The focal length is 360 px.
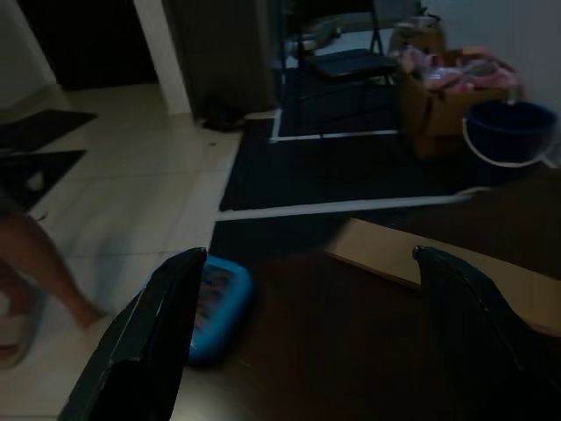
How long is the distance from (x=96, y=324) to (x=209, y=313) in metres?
0.992

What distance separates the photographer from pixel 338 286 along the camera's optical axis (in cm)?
23.0

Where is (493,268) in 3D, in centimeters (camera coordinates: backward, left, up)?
(-21.8, -12.9, -3.8)

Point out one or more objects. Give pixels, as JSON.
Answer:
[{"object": "flat wooden strip", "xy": [388, 251]}]

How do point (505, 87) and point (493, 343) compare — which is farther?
point (505, 87)

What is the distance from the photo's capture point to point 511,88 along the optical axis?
1.346m

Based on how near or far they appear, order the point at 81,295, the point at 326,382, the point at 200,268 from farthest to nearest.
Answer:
the point at 81,295 > the point at 326,382 > the point at 200,268

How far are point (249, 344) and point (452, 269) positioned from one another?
0.142 metres

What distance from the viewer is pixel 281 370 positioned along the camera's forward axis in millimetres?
188

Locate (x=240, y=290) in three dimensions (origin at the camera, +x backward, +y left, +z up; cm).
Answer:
(-22.4, 2.5, -5.3)

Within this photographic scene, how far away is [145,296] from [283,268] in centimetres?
17.0

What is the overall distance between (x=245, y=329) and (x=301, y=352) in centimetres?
3.6

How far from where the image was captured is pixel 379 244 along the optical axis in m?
0.247

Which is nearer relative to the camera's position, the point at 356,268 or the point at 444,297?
the point at 444,297

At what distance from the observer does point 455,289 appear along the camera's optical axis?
8.7 cm

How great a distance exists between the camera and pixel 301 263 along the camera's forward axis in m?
0.248

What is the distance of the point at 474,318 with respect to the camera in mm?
79

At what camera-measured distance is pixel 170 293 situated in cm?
8.2
